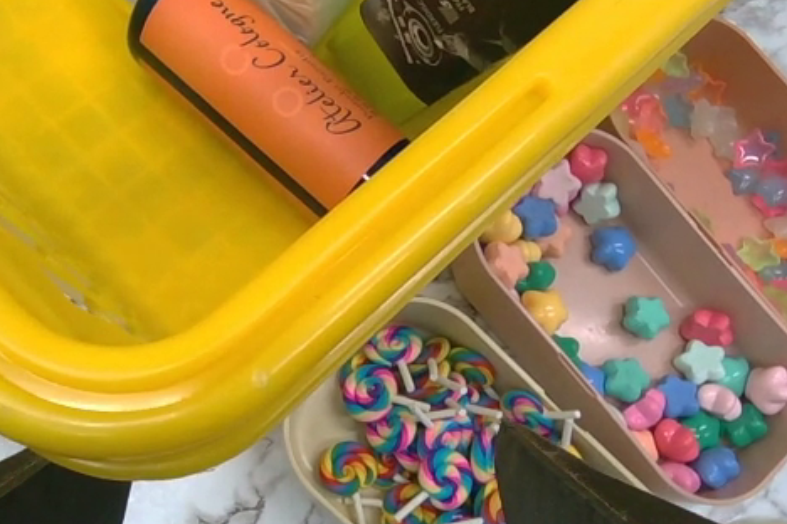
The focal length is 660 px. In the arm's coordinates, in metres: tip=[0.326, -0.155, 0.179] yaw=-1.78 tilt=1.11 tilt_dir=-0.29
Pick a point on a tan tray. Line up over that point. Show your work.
Tan tray: at (678, 267)
Where the gripper would land: (267, 479)
Error right in the image ~ 0.205 m
Error up in the image ~ 0.106 m
Image right, in the arm's axes = (cos(yaw), sin(yaw)) = (cos(-1.78), sin(-1.78)) = (-0.208, -0.978)
Image up, in the arm's axes = (-sin(yaw), cos(yaw)) = (0.978, -0.208)
Move = error right * image right + error up * image up = 0.205 * (-0.208, -0.978) + 0.106 * (0.978, -0.208) = (0.061, -0.223) m
Goal = tip + move = (0.326, -0.155) + (0.061, -0.223) = (0.387, -0.378) m
Length of the move = sqrt(0.061**2 + (-0.223)**2) = 0.231 m
Lined up before moving (within 0.02 m)? 0.231 >= 0.02, so no
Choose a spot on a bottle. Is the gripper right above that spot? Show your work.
Bottle: at (200, 32)
Where the gripper would land: (267, 479)
Error right in the image ~ -0.036 m
Error up in the image ~ 0.183 m
Image right, in the arm's axes = (cos(yaw), sin(yaw)) = (cos(-1.78), sin(-1.78)) = (-0.208, -0.978)
Image up, in the arm's axes = (-sin(yaw), cos(yaw)) = (0.978, -0.208)
Move = error right * image right + error up * image up = -0.036 * (-0.208, -0.978) + 0.183 * (0.978, -0.208) = (0.186, -0.003) m
Goal = tip + move = (0.326, -0.155) + (0.186, -0.003) = (0.512, -0.158) m
Length of the move = sqrt(0.186**2 + (-0.003)**2) = 0.186 m
Lined up (within 0.02 m)? 0.186 >= 0.02, so no
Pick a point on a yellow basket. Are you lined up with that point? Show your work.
Yellow basket: at (32, 120)
Where the gripper would land: (267, 479)
Error right in the image ~ -0.118 m
Error up in the image ~ 0.168 m
Image right, in the arm's axes = (cos(yaw), sin(yaw)) = (cos(-1.78), sin(-1.78)) = (-0.208, -0.978)
Image up, in the arm's axes = (-sin(yaw), cos(yaw)) = (0.978, -0.208)
Move = error right * image right + error up * image up = -0.118 * (-0.208, -0.978) + 0.168 * (0.978, -0.208) = (0.189, 0.080) m
Goal = tip + move = (0.326, -0.155) + (0.189, 0.080) = (0.515, -0.075) m
Length of the move = sqrt(0.189**2 + 0.080**2) = 0.205 m
Lined up (within 0.02 m)? 0.205 >= 0.02, so no
